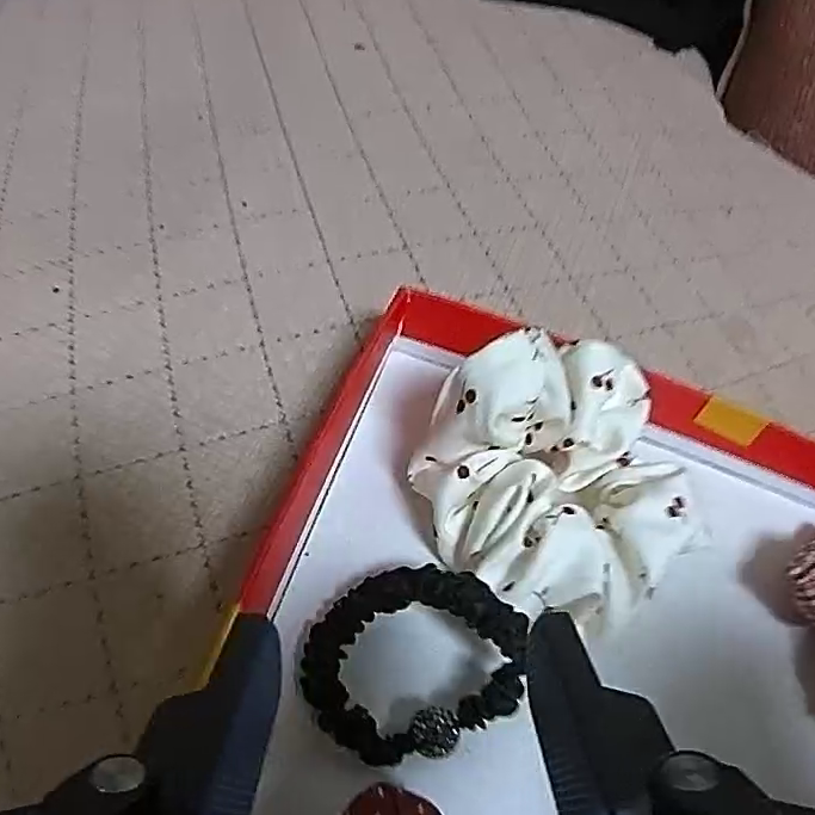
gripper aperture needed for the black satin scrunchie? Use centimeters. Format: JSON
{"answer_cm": 5.6}
